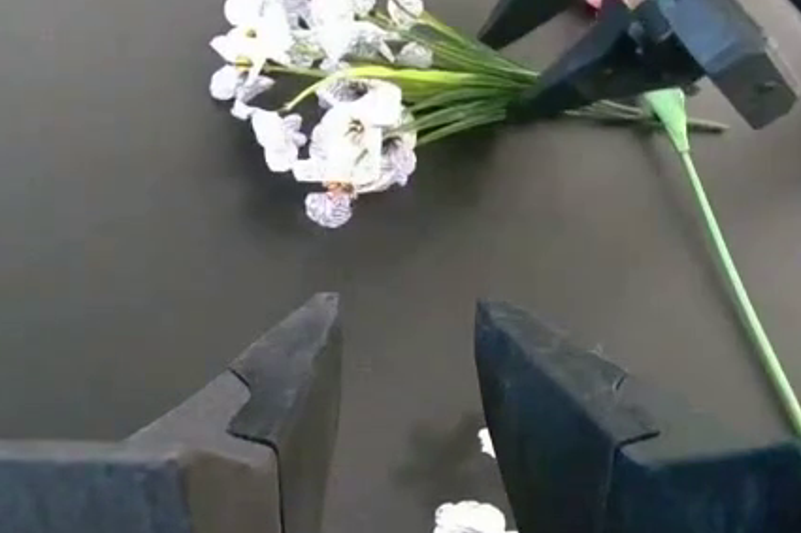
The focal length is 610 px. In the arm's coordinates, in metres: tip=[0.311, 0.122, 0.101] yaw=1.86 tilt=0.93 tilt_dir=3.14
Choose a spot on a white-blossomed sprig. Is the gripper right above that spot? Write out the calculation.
White-blossomed sprig: pixel (413, 85)
Spot straight below the gripper: (268, 439)
Offset right in the picture ≈ 0.044 m
Offset up in the picture ≈ 0.139 m
Picture right, in the arm's axes = (cos(yaw), sin(yaw)) = (cos(1.86), sin(1.86)) = (-0.285, 0.958)
Picture up, in the arm's axes = (-sin(yaw), cos(yaw)) = (-0.958, -0.285)
Move = offset right × picture right + offset up × picture up = 0.044 × (-0.285, 0.958) + 0.139 × (-0.958, -0.285) = (-0.146, 0.003) m
Goal = tip + move = (0.311, 0.122) + (-0.146, 0.003) = (0.165, 0.125) m
Distance to move = √((-0.146)² + 0.003²) = 0.146 m
Lined up (within 0.02 m)? 0.146 ≥ 0.02, so no
